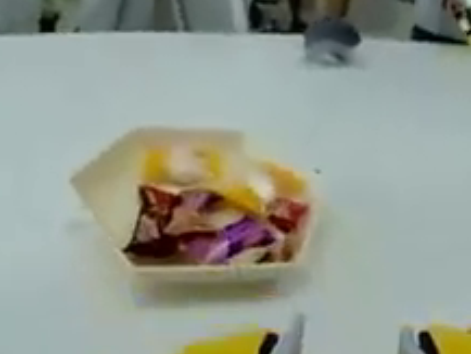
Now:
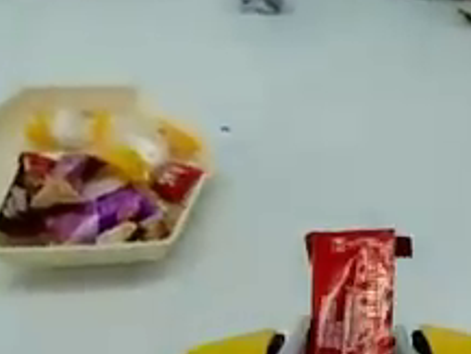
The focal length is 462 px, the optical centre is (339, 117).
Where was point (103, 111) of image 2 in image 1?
[213, 152]
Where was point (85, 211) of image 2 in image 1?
[216, 238]
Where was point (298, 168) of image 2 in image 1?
[386, 206]
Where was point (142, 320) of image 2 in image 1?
hidden
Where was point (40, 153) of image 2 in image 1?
[156, 187]
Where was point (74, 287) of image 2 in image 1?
[207, 304]
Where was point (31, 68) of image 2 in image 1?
[126, 109]
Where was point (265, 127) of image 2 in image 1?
[352, 170]
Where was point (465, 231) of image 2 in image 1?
out of view
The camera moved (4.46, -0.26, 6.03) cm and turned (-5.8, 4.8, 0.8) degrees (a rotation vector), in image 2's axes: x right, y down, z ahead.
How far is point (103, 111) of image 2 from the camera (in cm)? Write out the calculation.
In image 1: (213, 152)
Lens distortion: too large to triangulate
Depth by eye ≈ 35.2 cm
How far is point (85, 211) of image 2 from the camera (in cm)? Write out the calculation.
In image 1: (216, 238)
Lens distortion: too large to triangulate
Depth by eye ≈ 25.2 cm
